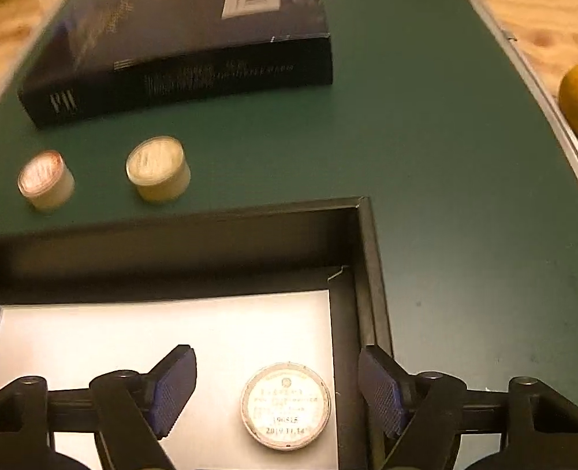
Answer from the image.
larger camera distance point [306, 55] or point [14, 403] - Point [306, 55]
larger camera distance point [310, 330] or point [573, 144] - Point [573, 144]
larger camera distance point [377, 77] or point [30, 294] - Point [377, 77]
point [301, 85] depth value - 13 in
